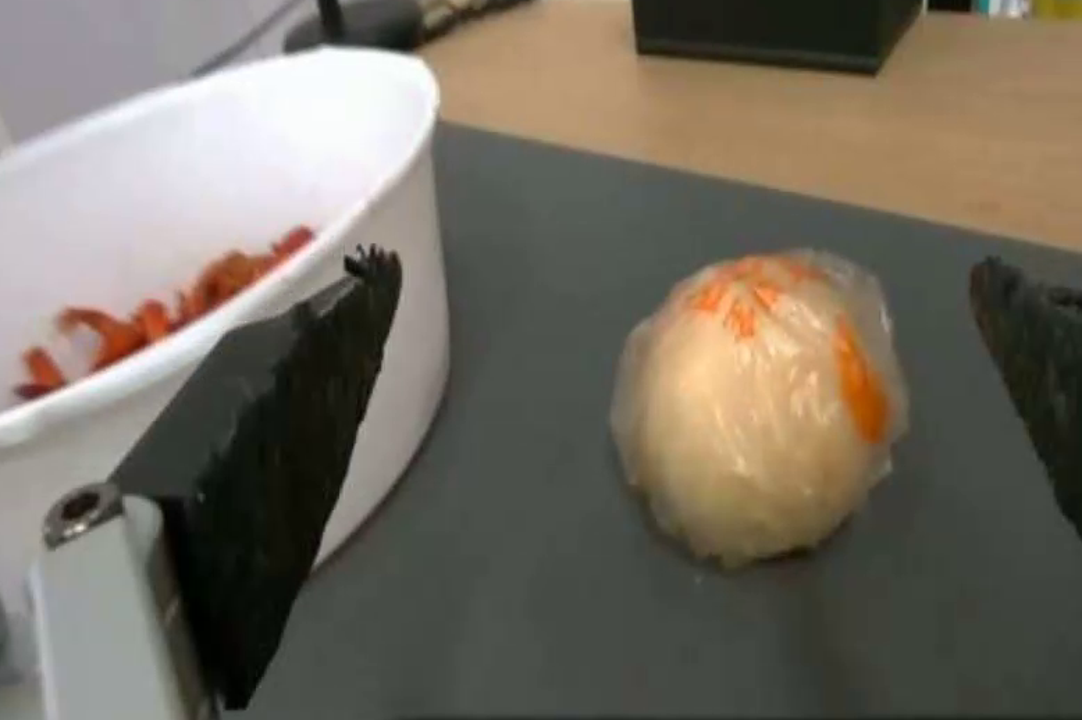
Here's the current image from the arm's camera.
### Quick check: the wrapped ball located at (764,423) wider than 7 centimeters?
Yes

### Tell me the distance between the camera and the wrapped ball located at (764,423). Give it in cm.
Roughly 19.8 centimeters

